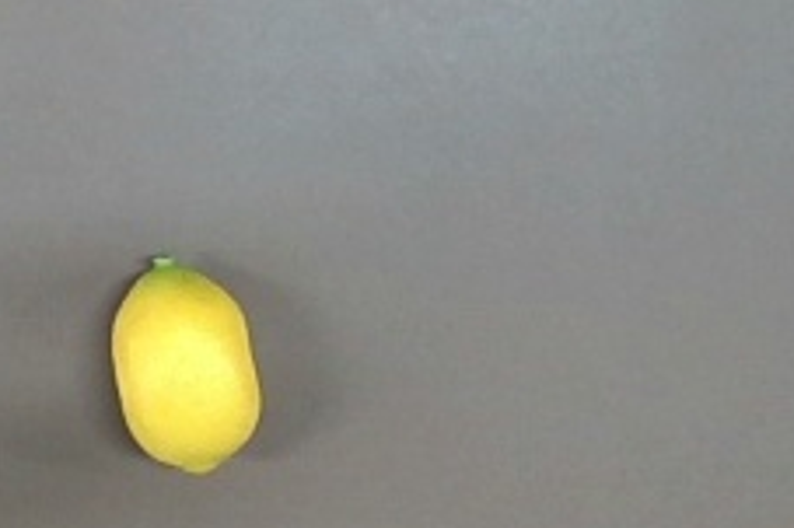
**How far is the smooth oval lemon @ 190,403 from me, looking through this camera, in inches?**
21.9 in

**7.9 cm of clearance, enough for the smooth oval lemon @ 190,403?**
yes

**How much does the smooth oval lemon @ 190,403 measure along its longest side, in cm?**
9.3 cm

